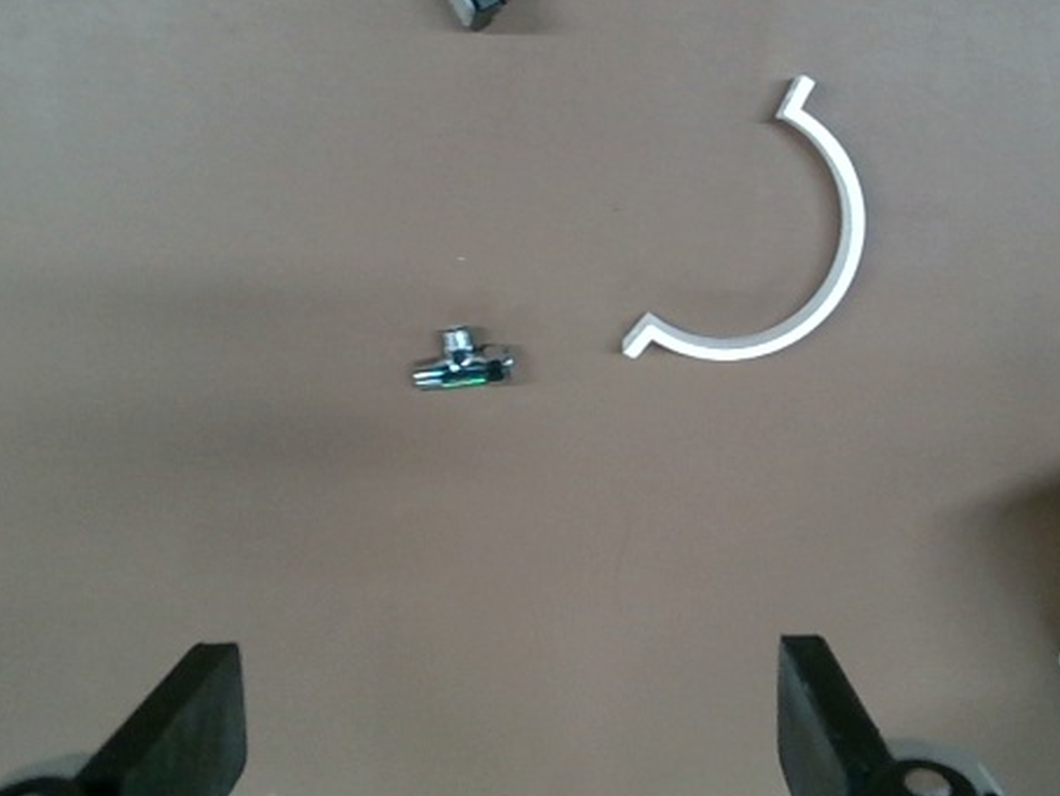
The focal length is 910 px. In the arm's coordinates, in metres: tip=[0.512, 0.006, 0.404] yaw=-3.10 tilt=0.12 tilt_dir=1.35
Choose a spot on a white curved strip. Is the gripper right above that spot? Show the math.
White curved strip: at (651, 331)
Where the gripper would land: (577, 281)
Offset right in the picture: about 0.045 m
Offset up in the picture: about -0.028 m
Picture right, in the arm's axes = (cos(yaw), sin(yaw)) = (cos(-3.10), sin(-3.10)) = (-0.999, -0.042)
Picture up, in the arm's axes = (-sin(yaw), cos(yaw)) = (0.042, -0.999)
Move = offset right * picture right + offset up * picture up = 0.045 * (-0.999, -0.042) + (-0.028) * (0.042, -0.999) = (-0.046, 0.026) m
New position = tip + move = (0.512, 0.006) + (-0.046, 0.026) = (0.466, 0.032) m
Length of the move = sqrt((-0.046)^2 + 0.026^2) = 0.053 m
Lined up (within 0.02 m)? 0.053 >= 0.02, so no
